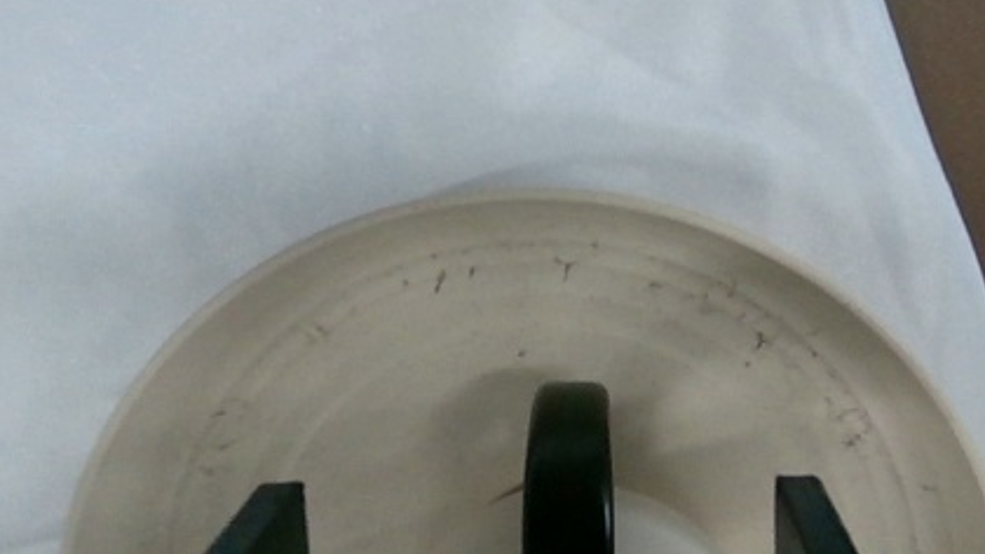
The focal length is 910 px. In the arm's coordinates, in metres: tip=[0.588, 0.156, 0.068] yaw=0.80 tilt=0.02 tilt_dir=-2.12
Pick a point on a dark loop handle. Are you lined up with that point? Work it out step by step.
Dark loop handle: pixel (566, 527)
Where the gripper would land: (542, 498)
Error right in the picture ~ 0.005 m
Error up in the picture ~ -0.004 m
Picture right, in the arm's axes = (cos(yaw), sin(yaw)) = (cos(0.80), sin(0.80)) = (0.697, 0.717)
Picture up, in the arm's axes = (-sin(yaw), cos(yaw)) = (-0.717, 0.697)
Move = error right * picture right + error up * picture up = 0.005 * (0.697, 0.717) + (-0.004) * (-0.717, 0.697) = (0.006, 0.001) m
New position = tip + move = (0.588, 0.156) + (0.006, 0.001) = (0.594, 0.157) m
Length of the move = sqrt(0.006**2 + 0.001**2) = 0.006 m
Lined up (within 0.02 m)? 0.006 < 0.02, so yes
